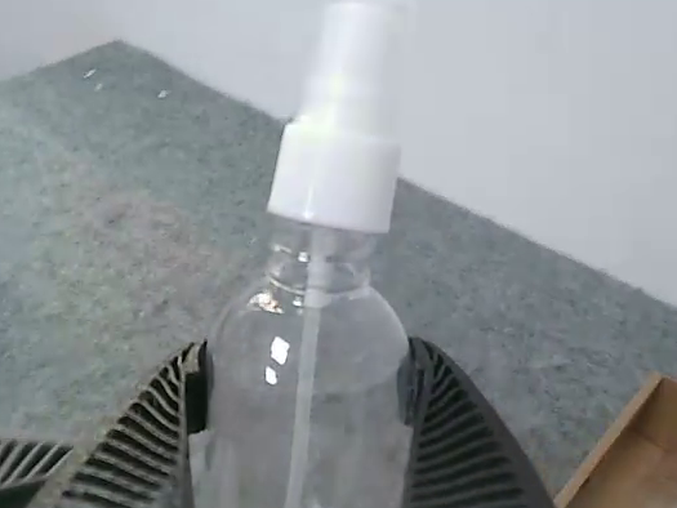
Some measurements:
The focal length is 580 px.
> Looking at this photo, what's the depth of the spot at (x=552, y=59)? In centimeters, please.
41.4 centimeters
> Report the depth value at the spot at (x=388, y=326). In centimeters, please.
12.4 centimeters
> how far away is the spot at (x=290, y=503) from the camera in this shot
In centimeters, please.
13.2 centimeters
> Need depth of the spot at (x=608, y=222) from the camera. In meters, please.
0.452 meters
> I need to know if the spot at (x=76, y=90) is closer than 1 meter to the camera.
Yes
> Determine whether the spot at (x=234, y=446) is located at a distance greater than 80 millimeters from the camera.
Yes
